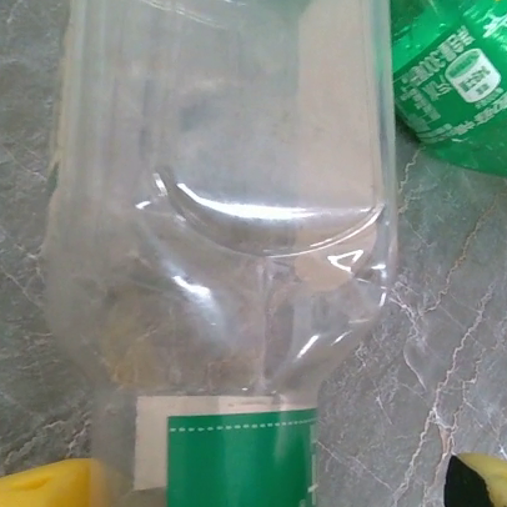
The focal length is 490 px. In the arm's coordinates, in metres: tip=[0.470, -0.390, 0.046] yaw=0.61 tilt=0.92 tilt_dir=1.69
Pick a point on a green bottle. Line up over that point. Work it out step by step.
Green bottle: pixel (500, 76)
Where the gripper would land: (271, 481)
Offset right in the picture ≈ 0.062 m
Offset up in the picture ≈ 0.106 m
Picture right, in the arm's axes = (cos(yaw), sin(yaw)) = (cos(0.61), sin(0.61)) = (0.820, 0.573)
Picture up, in the arm's axes = (-sin(yaw), cos(yaw)) = (-0.573, 0.820)
Move = offset right · picture right + offset up · picture up = 0.062 · (0.820, 0.573) + 0.106 · (-0.573, 0.820) = (-0.010, 0.122) m
Target = tip + move = (0.470, -0.390) + (-0.010, 0.122) = (0.460, -0.268) m
Length of the move = √((-0.010)² + 0.122²) = 0.122 m
Already lined up (within 0.02 m)? 0.122 ≥ 0.02, so no
